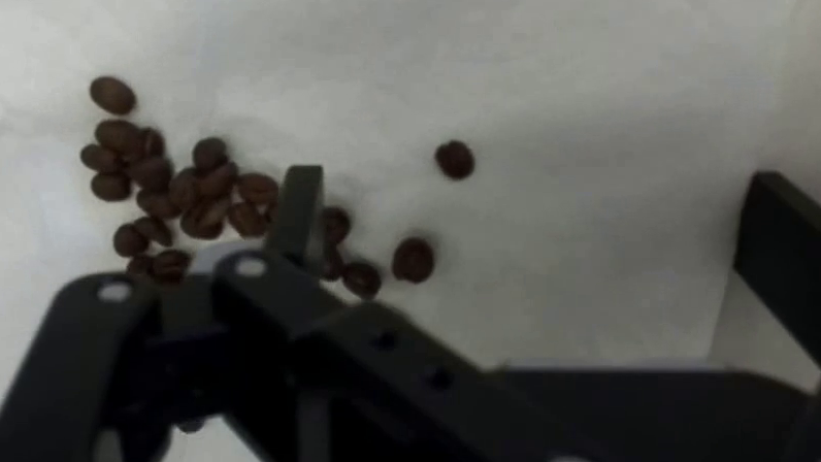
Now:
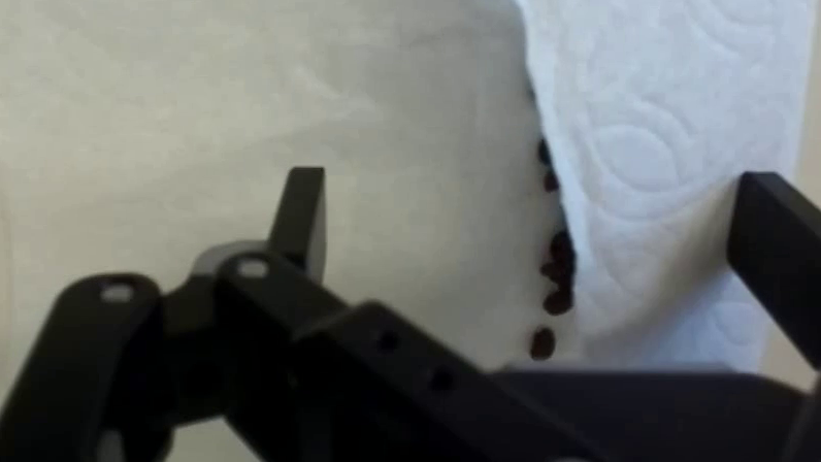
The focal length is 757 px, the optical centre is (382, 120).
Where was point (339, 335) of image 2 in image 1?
on the gripper
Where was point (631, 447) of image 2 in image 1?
on the gripper
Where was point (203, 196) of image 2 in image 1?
out of view
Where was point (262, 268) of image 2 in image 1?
on the gripper
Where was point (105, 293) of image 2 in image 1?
on the gripper
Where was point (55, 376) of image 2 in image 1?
on the gripper
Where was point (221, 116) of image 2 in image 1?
out of view
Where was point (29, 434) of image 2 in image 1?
on the gripper
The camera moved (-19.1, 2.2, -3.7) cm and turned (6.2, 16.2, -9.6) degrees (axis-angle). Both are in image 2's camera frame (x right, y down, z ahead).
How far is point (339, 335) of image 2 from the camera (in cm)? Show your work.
Same point in image 1: it moves with the camera, so can't triangulate
Depth by eye ≈ 9.2 cm
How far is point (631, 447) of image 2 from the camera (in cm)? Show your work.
Same point in image 1: it moves with the camera, so can't triangulate
Depth by eye ≈ 8.3 cm
